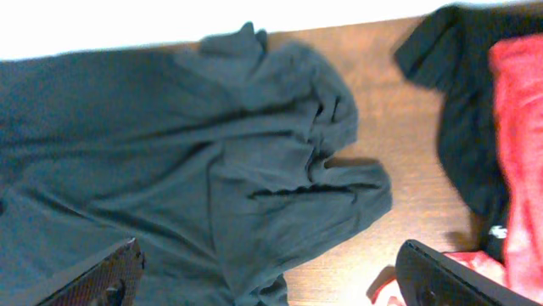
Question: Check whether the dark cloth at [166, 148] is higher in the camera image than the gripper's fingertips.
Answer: Yes.

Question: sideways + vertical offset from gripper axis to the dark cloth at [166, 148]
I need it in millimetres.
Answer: Move 157 millimetres left and 97 millimetres down.

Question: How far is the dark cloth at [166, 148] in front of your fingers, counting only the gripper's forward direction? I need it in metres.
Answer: 0.309 metres from the fingertips.

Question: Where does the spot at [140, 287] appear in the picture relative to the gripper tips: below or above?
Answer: In the picture, the spot at [140, 287] is below the gripper tips.

